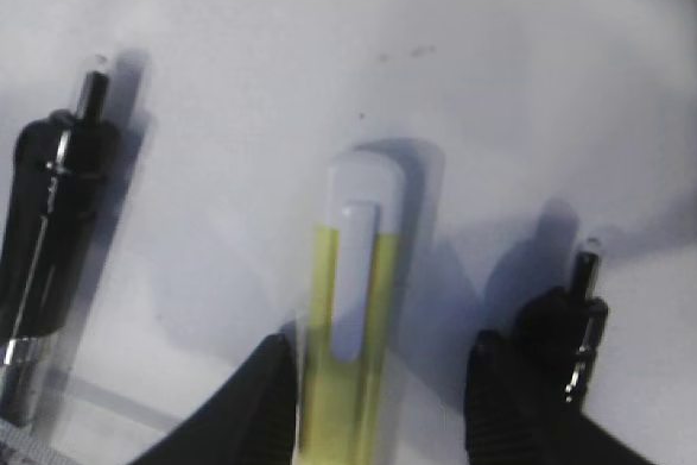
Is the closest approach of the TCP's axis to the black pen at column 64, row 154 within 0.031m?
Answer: No
